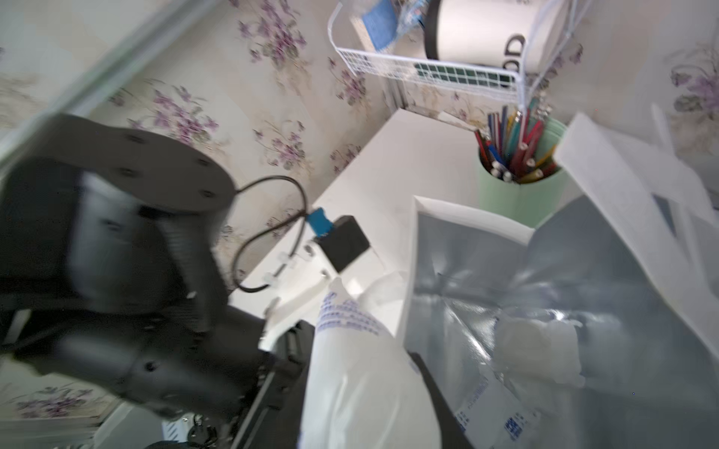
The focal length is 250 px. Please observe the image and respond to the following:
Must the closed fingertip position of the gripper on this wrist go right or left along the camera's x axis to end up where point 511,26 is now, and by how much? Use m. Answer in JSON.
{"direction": "right", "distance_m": 0.142}

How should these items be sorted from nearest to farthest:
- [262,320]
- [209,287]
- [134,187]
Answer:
1. [134,187]
2. [209,287]
3. [262,320]

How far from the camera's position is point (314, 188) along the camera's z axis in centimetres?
66.4

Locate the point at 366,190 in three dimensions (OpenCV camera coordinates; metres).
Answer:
(0.009, -0.069, 0.576)

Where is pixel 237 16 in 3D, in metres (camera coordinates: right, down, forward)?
(-0.202, -0.311, 0.406)

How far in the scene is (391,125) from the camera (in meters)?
0.644

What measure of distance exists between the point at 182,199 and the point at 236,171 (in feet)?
1.556

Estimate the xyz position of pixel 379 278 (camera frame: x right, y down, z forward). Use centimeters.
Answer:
(1.2, 3.6, 17.5)

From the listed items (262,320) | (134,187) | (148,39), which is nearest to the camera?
(134,187)

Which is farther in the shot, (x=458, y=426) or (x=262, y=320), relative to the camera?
(x=262, y=320)

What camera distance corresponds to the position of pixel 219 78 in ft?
1.410

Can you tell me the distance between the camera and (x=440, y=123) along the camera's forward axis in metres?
0.587

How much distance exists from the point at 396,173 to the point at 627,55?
0.374 m

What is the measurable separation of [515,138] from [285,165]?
45.5 centimetres

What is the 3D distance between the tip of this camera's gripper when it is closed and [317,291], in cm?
7.7

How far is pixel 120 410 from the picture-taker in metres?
0.548

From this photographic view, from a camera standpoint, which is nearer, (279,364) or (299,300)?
(279,364)

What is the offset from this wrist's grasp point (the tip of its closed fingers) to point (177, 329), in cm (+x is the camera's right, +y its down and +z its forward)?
(-9.6, 0.1, 3.5)

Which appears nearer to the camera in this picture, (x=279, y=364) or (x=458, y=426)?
(x=458, y=426)

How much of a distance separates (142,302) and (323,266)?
9.1cm

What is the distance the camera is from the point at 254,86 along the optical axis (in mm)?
468

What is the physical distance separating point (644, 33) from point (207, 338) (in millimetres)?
532

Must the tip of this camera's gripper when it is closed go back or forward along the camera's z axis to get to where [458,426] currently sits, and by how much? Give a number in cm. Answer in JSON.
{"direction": "back", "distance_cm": 3.2}

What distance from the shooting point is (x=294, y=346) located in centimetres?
15.1

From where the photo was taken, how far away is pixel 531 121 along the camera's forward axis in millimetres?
315

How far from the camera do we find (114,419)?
0.544 metres

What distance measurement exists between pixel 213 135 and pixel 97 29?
176 mm
